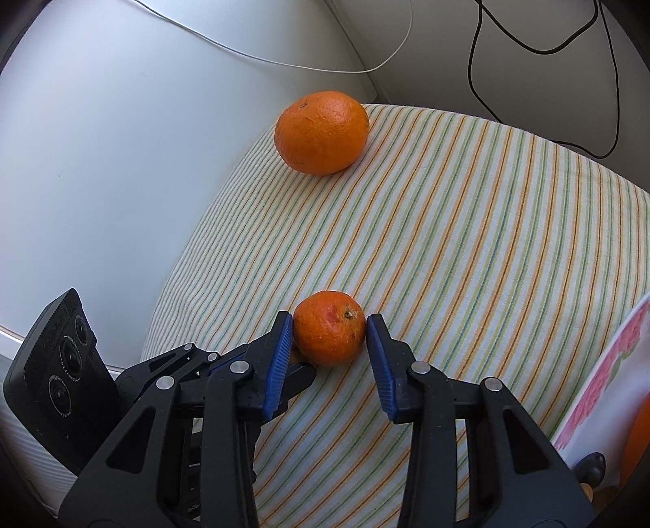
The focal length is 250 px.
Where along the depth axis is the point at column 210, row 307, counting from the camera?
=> approx. 19.7 centimeters
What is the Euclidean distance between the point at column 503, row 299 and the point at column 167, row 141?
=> approx. 30.4 centimeters
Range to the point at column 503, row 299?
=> approx. 9.8 centimeters
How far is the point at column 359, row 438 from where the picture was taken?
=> approx. 10.6 centimeters
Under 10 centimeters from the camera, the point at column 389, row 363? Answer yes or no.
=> yes
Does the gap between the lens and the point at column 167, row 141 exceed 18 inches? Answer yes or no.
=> no
